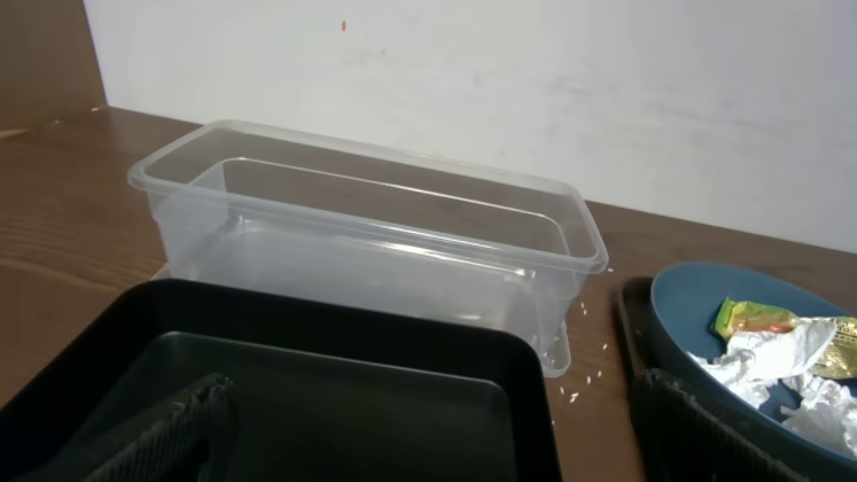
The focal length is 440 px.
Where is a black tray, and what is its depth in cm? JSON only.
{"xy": [384, 396], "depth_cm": 28.4}
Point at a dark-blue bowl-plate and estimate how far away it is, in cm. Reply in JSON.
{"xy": [691, 287], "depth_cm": 40.0}
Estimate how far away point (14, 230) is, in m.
0.374
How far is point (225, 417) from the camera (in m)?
0.091
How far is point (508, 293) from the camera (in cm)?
29.1
